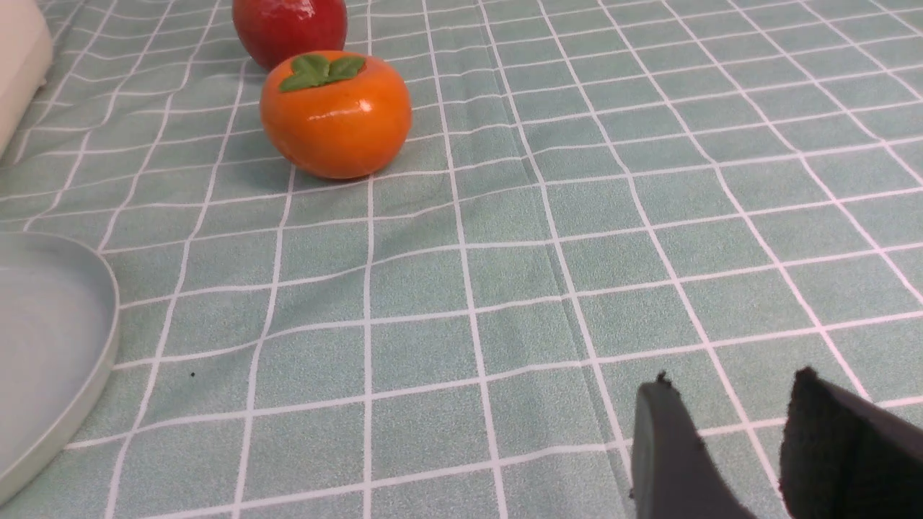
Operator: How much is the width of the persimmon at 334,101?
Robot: 0.083 meters, roughly.
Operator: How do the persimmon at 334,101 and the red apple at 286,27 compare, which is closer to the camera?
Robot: Going with the persimmon.
